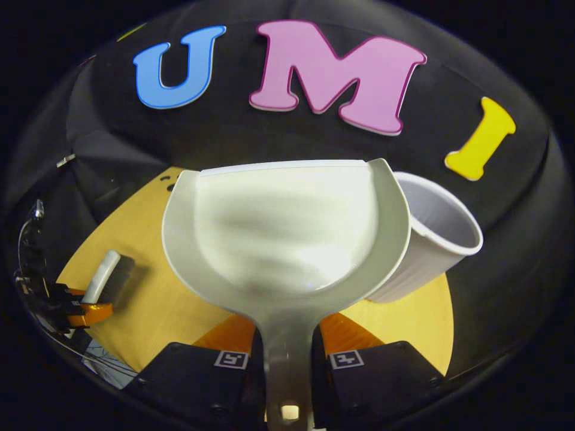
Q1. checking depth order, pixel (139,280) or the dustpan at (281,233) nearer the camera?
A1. dustpan at (281,233)

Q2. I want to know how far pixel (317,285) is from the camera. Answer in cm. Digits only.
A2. 13.3

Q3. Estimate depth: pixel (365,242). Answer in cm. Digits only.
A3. 14.5

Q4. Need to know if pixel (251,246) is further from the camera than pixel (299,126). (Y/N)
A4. N

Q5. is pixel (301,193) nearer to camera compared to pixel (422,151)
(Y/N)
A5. Y

